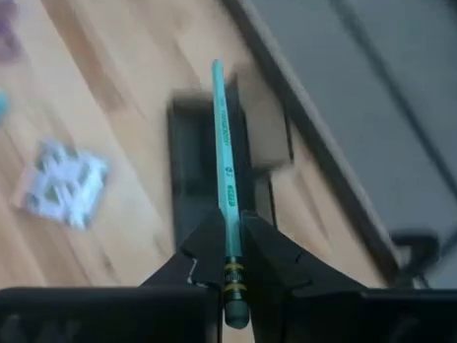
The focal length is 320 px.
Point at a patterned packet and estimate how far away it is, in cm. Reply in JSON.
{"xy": [63, 180], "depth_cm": 33.2}
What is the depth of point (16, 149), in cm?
33.4
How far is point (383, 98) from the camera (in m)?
1.762
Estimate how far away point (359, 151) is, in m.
1.586
